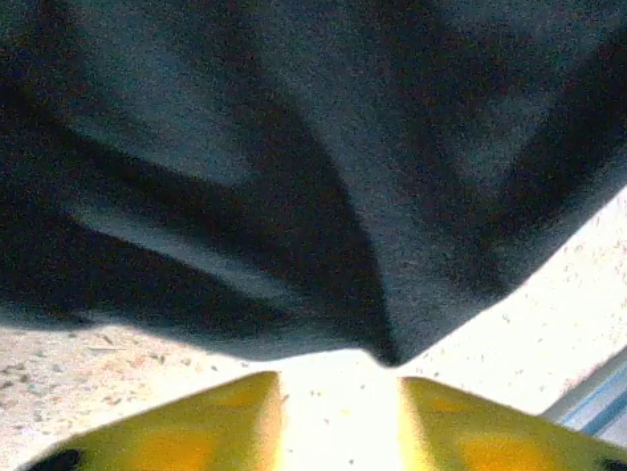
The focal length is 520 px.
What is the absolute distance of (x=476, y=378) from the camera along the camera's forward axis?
8.14 inches

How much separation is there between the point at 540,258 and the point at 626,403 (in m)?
0.10

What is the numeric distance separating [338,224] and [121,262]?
0.227 feet

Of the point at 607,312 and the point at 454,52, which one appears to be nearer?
the point at 454,52

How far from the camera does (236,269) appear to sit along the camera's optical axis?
15.8 centimetres

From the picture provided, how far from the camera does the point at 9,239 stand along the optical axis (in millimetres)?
132

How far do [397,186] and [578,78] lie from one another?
0.12 metres

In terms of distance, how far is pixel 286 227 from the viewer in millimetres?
166

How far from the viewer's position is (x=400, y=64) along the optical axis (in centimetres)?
18.2

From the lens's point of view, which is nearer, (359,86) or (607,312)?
(359,86)

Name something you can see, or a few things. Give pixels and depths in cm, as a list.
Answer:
- shirt [306, 94]: 16.5 cm

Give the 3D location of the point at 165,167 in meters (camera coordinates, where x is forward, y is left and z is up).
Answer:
(0.148, 0.042, 0.019)

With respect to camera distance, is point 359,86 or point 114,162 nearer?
point 114,162

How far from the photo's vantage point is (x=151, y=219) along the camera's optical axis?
14.7 cm

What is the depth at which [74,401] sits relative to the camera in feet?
0.47

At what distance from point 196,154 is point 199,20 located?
0.126 feet

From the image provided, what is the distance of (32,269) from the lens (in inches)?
5.28

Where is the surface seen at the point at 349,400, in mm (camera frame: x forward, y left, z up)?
(181, -12, -57)
